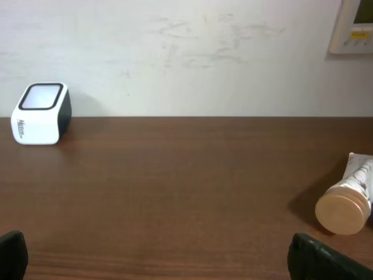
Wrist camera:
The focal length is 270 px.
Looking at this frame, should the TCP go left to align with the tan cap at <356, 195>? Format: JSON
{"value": false}
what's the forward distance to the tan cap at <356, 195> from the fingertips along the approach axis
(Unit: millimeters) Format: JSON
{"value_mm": 170}
